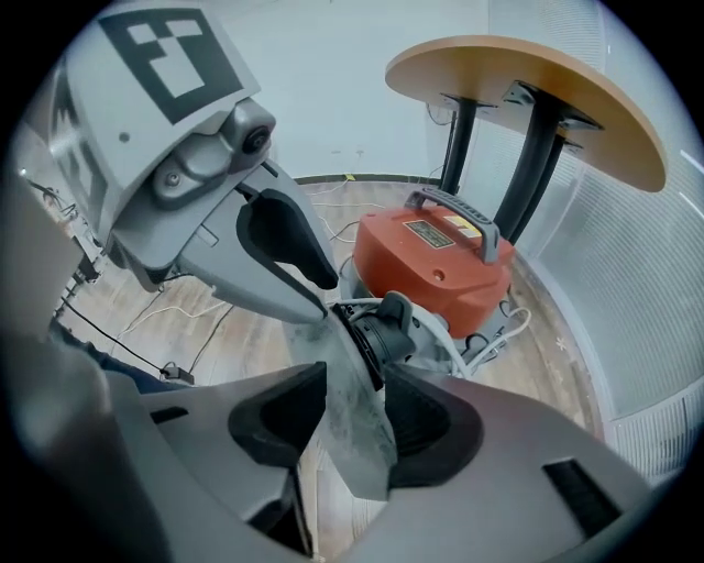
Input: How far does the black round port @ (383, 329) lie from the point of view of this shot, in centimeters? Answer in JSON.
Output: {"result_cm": 14.9}
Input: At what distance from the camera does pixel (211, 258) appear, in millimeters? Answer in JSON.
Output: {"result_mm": 60}
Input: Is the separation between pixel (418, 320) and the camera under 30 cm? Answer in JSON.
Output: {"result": true}
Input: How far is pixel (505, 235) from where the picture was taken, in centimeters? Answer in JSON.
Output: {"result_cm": 39.7}
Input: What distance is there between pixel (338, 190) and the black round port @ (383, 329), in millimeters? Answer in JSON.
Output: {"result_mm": 1640}
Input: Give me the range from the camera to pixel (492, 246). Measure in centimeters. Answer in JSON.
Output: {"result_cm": 14.5}
